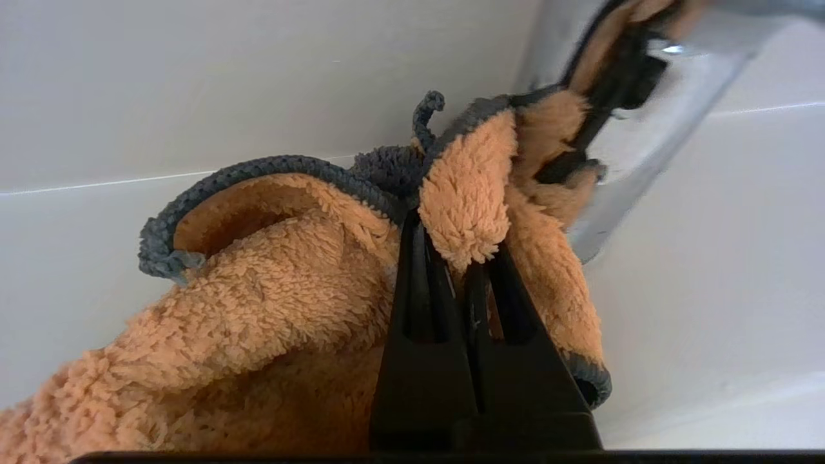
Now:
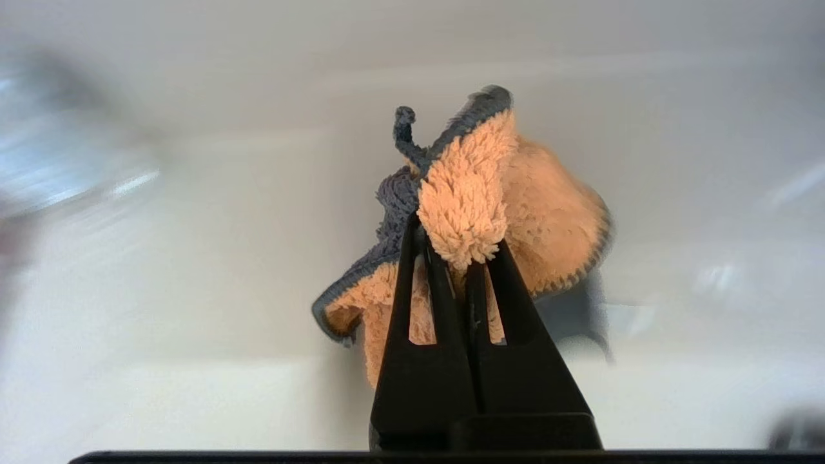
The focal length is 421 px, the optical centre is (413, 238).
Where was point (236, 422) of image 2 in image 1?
out of view
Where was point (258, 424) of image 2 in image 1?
out of view
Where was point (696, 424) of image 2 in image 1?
out of view
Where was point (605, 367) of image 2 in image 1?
out of view
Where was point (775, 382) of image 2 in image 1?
out of view
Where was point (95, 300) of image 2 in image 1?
out of view
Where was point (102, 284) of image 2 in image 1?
out of view
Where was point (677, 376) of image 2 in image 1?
out of view
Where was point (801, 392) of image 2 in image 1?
out of view
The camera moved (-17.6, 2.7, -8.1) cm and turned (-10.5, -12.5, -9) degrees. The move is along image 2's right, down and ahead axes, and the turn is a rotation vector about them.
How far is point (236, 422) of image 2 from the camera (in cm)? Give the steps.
Same point in image 1: out of view, so can't triangulate
Depth ≈ 27.1 cm
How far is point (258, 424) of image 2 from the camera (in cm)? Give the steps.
Same point in image 1: out of view, so can't triangulate
Depth ≈ 26.8 cm
